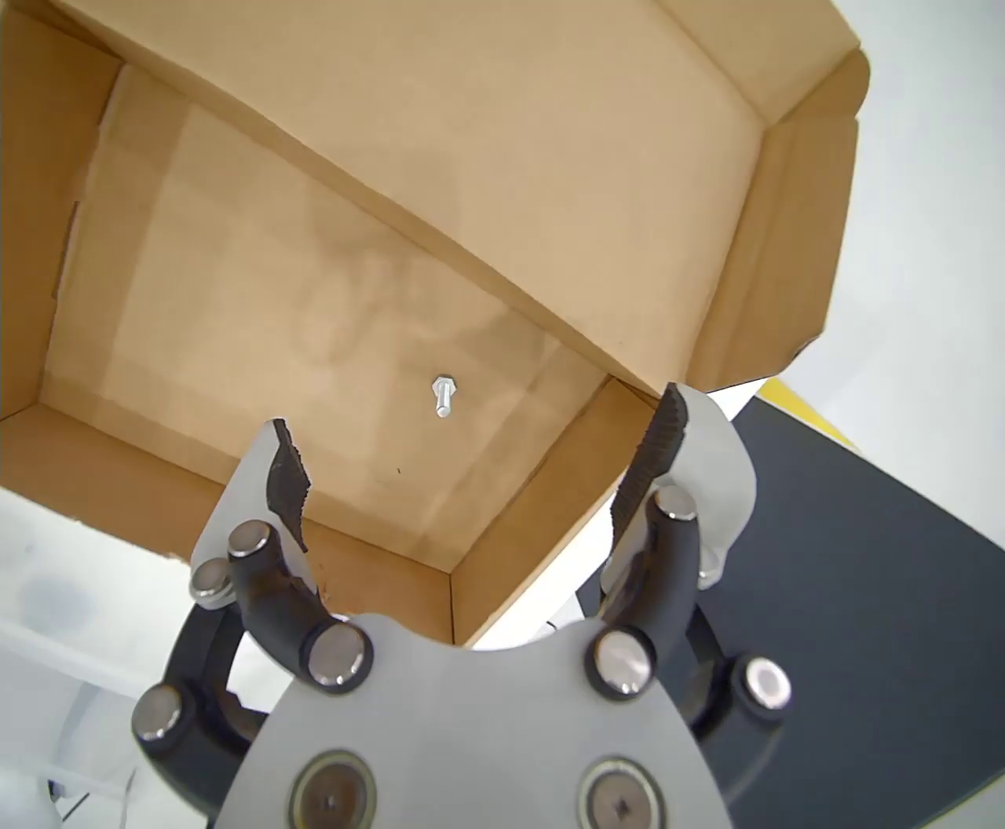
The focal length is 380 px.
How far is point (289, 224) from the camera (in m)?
0.19
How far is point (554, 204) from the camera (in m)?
0.16
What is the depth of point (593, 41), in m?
0.18
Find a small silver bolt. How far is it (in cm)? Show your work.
Pixel: (441, 394)
Opposite edges: (444, 374), (444, 418)
Size in pixels = 418 - 374 = 44 px
Actual size ≈ 2.7 cm
Depth = focal length × actual size / size in pixels = 380 × 2.7 / 44 = 23.3 cm
